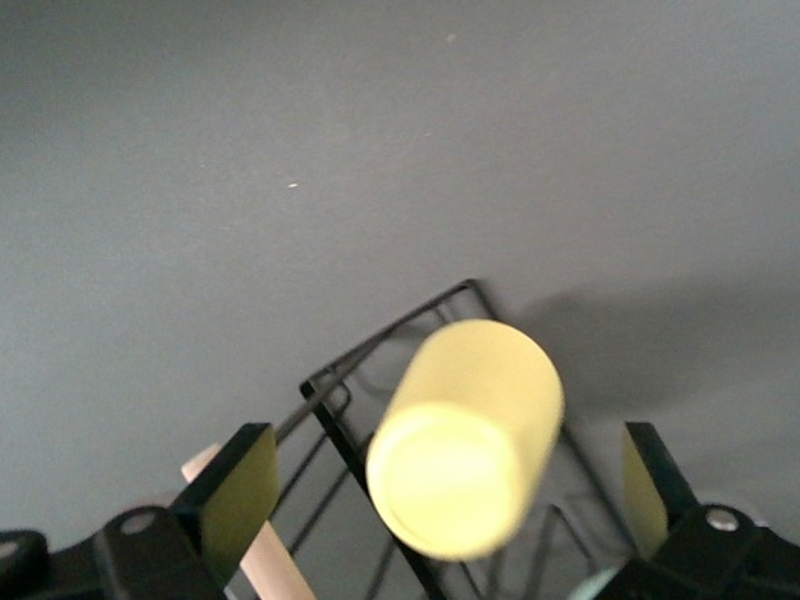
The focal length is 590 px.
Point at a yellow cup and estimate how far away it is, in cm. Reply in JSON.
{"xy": [464, 435], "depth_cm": 20.1}
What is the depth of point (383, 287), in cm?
36.3
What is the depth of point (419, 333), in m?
0.362
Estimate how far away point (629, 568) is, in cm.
8.6
